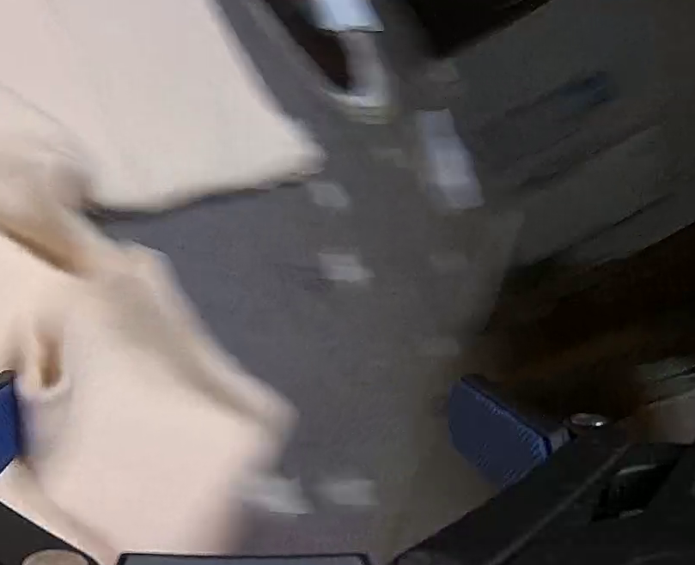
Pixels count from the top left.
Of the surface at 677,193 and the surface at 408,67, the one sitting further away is the surface at 677,193.
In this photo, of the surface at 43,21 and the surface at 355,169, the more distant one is the surface at 355,169.
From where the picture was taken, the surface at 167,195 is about twenty-three centimetres away.
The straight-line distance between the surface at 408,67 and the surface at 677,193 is four hundred fifty centimetres.
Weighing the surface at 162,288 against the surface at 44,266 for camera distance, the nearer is the surface at 44,266.
